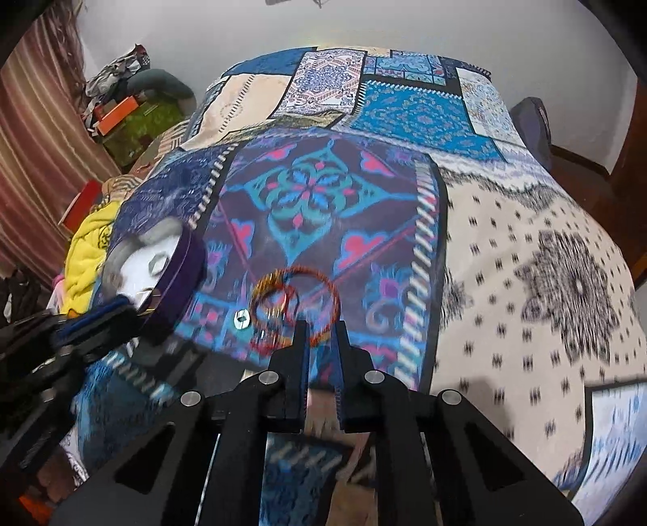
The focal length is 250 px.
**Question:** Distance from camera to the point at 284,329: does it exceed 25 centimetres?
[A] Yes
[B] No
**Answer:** [B]

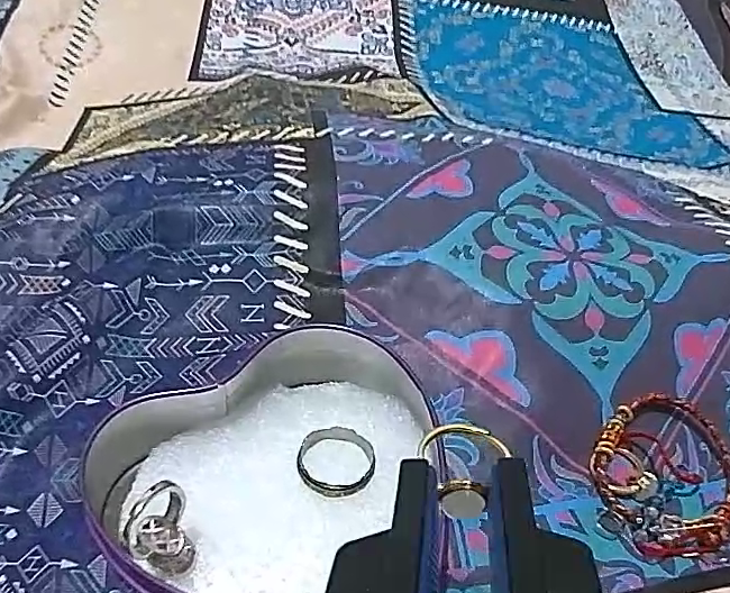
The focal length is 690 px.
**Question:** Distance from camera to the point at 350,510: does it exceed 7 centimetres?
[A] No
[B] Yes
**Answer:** [B]

